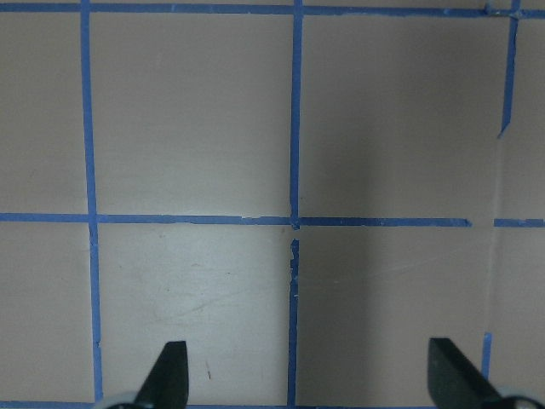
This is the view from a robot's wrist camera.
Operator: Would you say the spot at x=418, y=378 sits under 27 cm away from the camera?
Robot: no
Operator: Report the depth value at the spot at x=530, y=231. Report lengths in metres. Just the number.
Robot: 0.468
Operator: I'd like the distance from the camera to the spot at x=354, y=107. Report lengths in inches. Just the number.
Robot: 17.9
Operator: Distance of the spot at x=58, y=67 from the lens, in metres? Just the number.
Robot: 0.450
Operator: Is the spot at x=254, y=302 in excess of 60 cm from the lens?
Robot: no
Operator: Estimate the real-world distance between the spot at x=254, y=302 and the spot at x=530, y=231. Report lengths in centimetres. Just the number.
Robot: 34.0
